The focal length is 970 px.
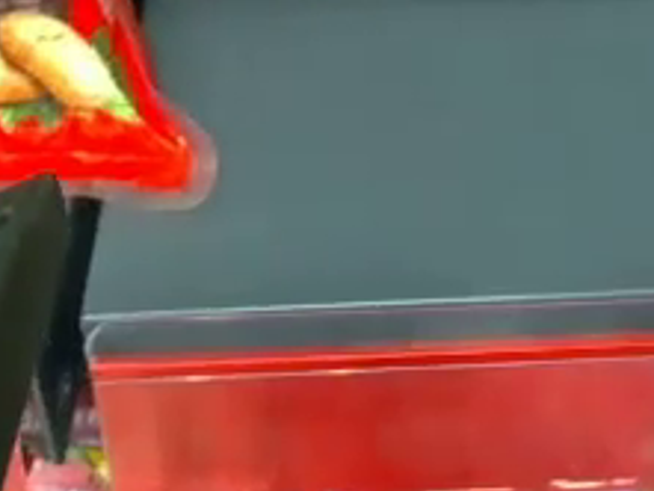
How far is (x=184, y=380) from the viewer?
0.611 ft

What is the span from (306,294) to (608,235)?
0.205ft

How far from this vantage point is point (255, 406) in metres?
0.187

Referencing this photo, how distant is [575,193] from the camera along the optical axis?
0.668 ft

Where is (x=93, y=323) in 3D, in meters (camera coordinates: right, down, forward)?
(-0.045, 0.015, 0.189)

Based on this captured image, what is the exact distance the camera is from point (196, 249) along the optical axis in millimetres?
200

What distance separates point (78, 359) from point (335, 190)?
63 millimetres

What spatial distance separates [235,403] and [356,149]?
6.5 centimetres

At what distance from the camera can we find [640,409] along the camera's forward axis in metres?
0.185

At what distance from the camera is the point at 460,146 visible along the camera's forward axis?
216 millimetres

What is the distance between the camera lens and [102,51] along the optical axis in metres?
0.215

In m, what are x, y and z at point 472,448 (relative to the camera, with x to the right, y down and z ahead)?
(0.029, 0.040, 0.189)

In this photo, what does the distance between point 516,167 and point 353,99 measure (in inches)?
1.71

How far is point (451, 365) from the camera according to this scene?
184 mm

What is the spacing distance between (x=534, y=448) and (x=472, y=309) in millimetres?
31

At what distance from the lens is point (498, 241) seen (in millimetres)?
196

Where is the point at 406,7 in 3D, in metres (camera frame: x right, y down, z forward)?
(0.021, -0.062, 0.252)
